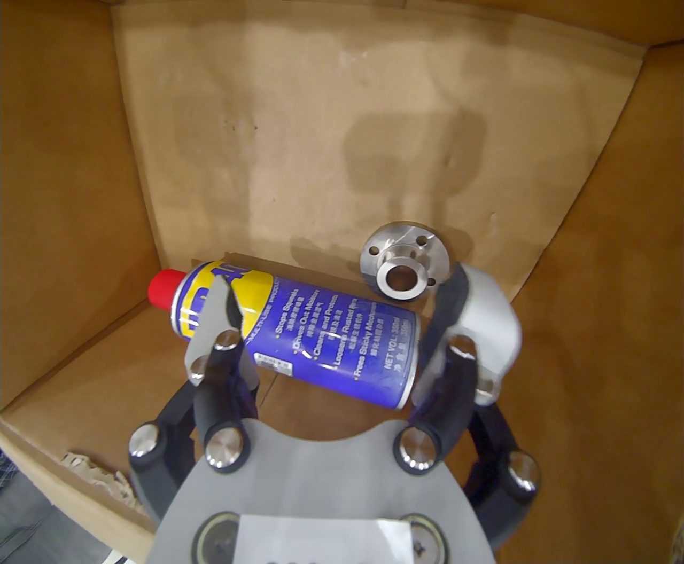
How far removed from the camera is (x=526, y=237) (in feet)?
0.463

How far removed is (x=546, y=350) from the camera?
0.122 metres

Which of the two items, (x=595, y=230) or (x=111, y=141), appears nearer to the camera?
(x=595, y=230)

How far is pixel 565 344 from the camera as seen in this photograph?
11.0 centimetres

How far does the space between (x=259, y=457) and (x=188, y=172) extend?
189mm

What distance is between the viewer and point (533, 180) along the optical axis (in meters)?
0.127

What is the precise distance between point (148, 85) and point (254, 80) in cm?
7.7

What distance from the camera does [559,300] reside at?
0.122 metres

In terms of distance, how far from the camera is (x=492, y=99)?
11.6cm

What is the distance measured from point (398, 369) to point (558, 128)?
0.145 metres

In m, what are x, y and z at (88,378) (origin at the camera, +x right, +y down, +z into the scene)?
(-0.161, 0.070, 0.162)

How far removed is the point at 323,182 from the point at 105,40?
16.1 cm

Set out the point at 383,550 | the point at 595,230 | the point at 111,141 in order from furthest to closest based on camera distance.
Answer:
the point at 111,141
the point at 595,230
the point at 383,550

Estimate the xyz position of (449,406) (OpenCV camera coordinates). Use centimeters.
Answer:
(3.0, 3.4, 6.3)

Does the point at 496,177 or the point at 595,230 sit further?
the point at 496,177

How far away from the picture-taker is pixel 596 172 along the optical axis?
0.114 meters

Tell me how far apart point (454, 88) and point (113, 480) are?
0.849 ft

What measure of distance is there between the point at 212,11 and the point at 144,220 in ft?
0.514

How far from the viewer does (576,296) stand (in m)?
0.111

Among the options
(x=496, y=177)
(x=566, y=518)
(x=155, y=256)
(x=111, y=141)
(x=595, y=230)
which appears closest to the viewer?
(x=566, y=518)

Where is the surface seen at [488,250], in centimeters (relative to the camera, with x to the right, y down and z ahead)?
(9.5, -1.4, 15.1)

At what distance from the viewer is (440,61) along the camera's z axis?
0.377ft
